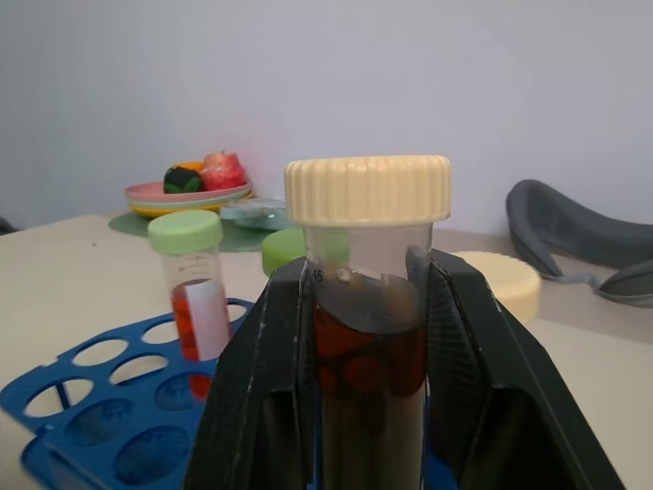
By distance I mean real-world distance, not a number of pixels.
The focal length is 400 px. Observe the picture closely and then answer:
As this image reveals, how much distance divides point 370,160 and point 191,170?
2.157 ft

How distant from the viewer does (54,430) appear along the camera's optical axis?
162mm

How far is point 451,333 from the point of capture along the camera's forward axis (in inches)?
2.75

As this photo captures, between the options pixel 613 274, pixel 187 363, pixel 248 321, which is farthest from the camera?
pixel 613 274

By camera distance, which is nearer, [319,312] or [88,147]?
[319,312]

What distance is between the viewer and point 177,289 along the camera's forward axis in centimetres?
20.0

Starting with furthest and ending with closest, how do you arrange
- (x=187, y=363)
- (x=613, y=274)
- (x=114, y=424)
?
(x=613, y=274) > (x=187, y=363) > (x=114, y=424)

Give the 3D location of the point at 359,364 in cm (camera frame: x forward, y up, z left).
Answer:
(7.7, -2.3, -0.7)

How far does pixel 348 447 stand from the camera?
0.084 m

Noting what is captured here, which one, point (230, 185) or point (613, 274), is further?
point (230, 185)

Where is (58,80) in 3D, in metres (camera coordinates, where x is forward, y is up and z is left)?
(0.865, 0.360, 0.576)

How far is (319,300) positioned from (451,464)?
38 millimetres

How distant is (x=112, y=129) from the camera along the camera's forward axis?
2.747 ft

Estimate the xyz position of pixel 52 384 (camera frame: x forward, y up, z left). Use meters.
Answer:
(0.194, -0.068, 0.132)

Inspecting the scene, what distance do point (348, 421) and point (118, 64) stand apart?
91.2 centimetres

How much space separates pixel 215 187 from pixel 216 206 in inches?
2.52

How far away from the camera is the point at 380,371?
77 mm

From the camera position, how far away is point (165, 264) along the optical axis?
199 millimetres

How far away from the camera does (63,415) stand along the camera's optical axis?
0.170 m

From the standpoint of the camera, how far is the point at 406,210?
7.1 centimetres

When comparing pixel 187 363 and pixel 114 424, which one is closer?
pixel 114 424

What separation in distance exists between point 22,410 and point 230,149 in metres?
0.593
